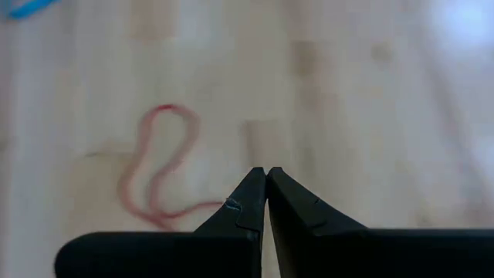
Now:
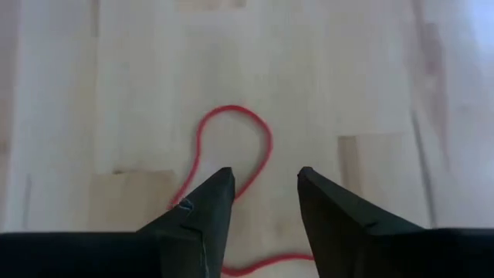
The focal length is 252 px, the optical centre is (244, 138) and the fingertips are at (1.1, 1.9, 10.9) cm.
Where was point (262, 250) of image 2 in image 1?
[193, 199]
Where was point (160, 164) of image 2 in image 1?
[119, 147]
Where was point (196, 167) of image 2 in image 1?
[145, 148]
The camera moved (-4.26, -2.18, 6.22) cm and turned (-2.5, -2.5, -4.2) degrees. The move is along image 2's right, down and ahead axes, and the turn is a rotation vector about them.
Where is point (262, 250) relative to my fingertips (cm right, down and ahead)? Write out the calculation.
In image 1: (193, 199)
Lens distortion: small
With the camera's turn undone = (193, 199) rotated by (2.5, 2.5, 4.2) degrees = (201, 184)
Shift in y = 184 - 250 = -66 px
Pixels from centre = 184 - 138 = 46 px
Depth = (focal length × move down - pixels from centre × move ahead) / shift = (252 × (-2.18) - 46 × 6.22) / (-66) = (-549.36 - 286.12) / (-66) = -835.48 / (-66) = 12.7 cm
Right of the camera = (x - centre x) × depth / focal length = (262 - 244) × 12.7 / 252 = 0.9 cm
Down from the camera = (y - centre y) × depth / focal length = (250 - 138) × 12.7 / 252 = 5.6 cm
Offset = (right, down, depth) - fingertips = (0.9, 5.6, 12.7) - (1.1, 1.9, 10.9) = (-0.2, 3.7, 1.8) cm
Between the fingers? no
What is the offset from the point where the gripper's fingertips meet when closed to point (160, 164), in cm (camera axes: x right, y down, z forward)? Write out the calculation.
In image 1: (119, 147)
Lens distortion: small
With the camera's turn undone = (119, 147) rotated by (2.5, 2.5, 4.2) degrees = (132, 127)
Shift in y = 127 - 164 = -37 px
Pixels from centre = 127 - 138 = -11 px
Depth = (focal length × move down - pixels from centre × move ahead) / shift = (252 × (-2.18) - (-11) × 6.22) / (-37) = (-549.36 - (-68.42)) / (-37) = -480.94 / (-37) = 13.0 cm
Right of the camera = (x - centre x) × depth / focal length = (160 - 244) × 13.0 / 252 = -4.3 cm
Down from the camera = (y - centre y) × depth / focal length = (164 - 138) × 13.0 / 252 = 1.3 cm
Offset = (right, down, depth) - fingertips = (-4.3, 1.3, 13.0) - (1.1, 1.9, 10.9) = (-5.4, -0.6, 2.1) cm
Between the fingers? no
